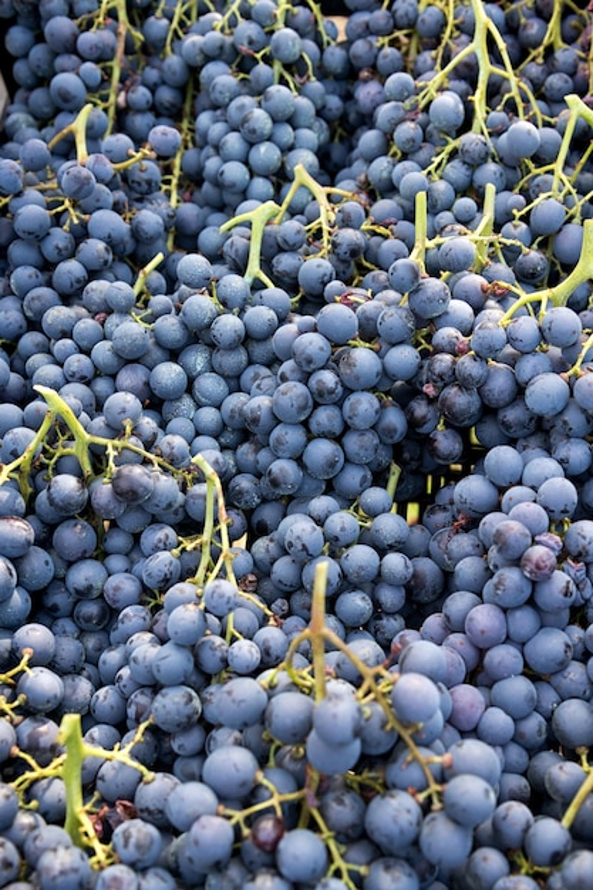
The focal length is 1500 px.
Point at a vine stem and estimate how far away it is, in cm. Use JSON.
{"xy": [74, 781], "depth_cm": 40.0}
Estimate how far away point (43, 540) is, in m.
0.480
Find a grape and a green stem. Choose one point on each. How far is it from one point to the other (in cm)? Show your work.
Grape: pixel (302, 856), depth ≈ 37.8 cm
Green stem: pixel (319, 630), depth ≈ 38.4 cm
Difference across the image ≈ 5.7 cm
Depth difference = 38.4 - 37.8 = 0.6 cm
Straight-line distance = √(difference across the image² + depth difference²) = √(5.7² + 0.6²) = 5.7 cm
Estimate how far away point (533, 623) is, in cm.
43.5
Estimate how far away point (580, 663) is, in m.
0.440
